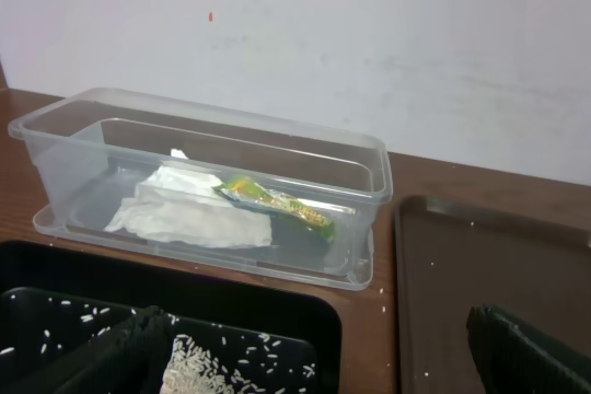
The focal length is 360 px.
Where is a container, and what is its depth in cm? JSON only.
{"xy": [100, 135], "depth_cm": 39.7}
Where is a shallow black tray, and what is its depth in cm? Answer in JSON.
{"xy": [226, 310], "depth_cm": 27.9}
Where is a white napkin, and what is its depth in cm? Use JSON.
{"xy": [175, 211], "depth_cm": 34.5}
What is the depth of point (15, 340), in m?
0.246
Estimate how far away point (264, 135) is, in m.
0.400
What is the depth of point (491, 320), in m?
0.084
